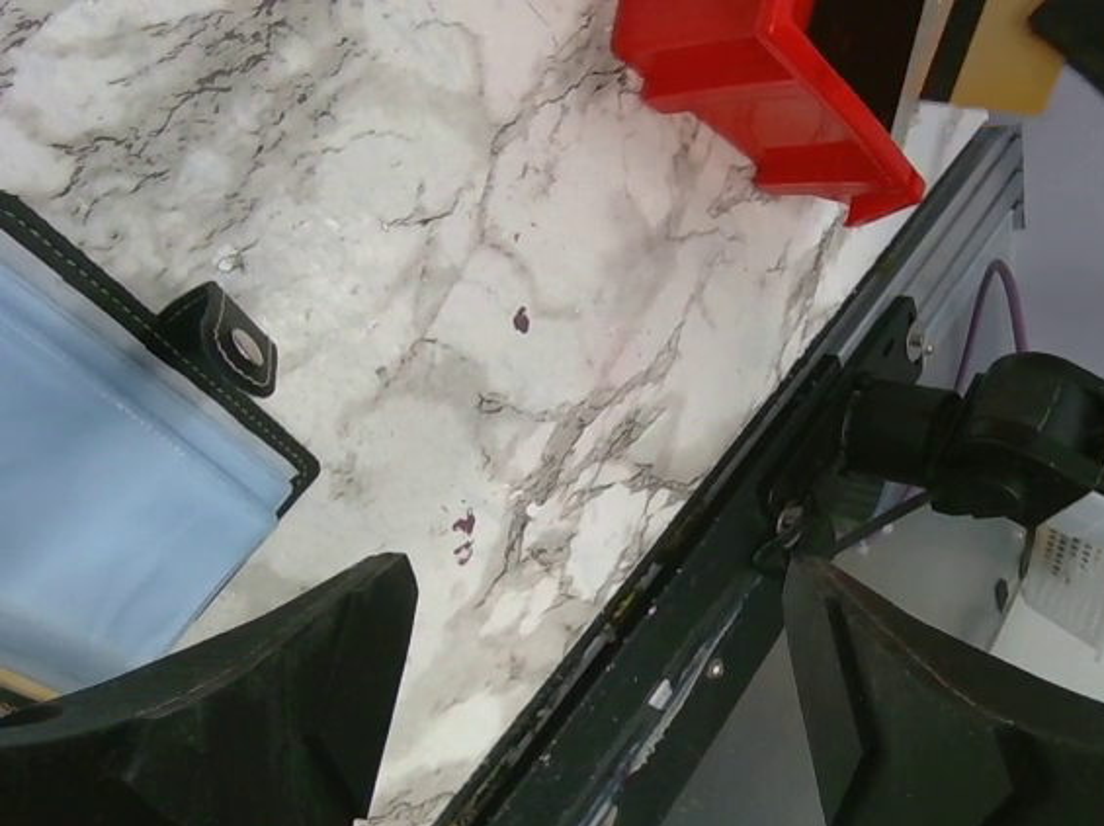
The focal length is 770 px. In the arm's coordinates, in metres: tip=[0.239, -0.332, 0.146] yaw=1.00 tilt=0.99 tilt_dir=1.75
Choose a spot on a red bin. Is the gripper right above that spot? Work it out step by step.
Red bin: pixel (739, 63)
Going straight down, the gripper lands at: (300, 469)
Error right in the image: about 0.140 m
Error up in the image: about 0.126 m
Image right, in the arm's axes = (cos(yaw), sin(yaw)) = (cos(1.00), sin(1.00)) = (0.540, 0.841)
Image up, in the arm's axes = (-sin(yaw), cos(yaw)) = (-0.841, 0.540)
Move = error right * image right + error up * image up = 0.140 * (0.540, 0.841) + 0.126 * (-0.841, 0.540) = (-0.030, 0.186) m
Target = tip + move = (0.239, -0.332) + (-0.030, 0.186) = (0.209, -0.146) m
Length of the move = sqrt((-0.030)^2 + 0.186^2) = 0.188 m
Lined up (within 0.02 m)? 0.188 >= 0.02, so no
